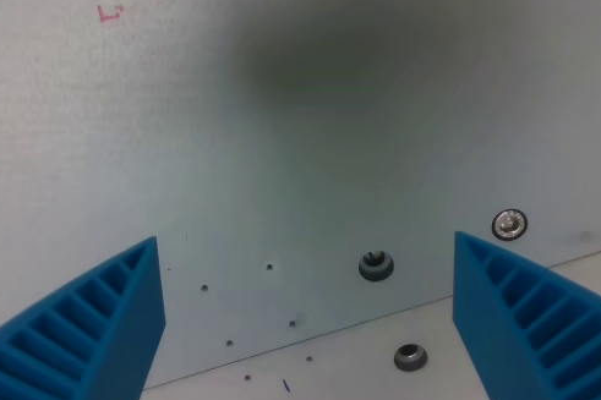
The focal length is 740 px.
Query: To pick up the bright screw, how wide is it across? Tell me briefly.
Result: Roughly 1.6 centimetres.
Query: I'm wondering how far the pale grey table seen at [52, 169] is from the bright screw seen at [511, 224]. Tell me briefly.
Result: Around 22.1 centimetres, point to point.
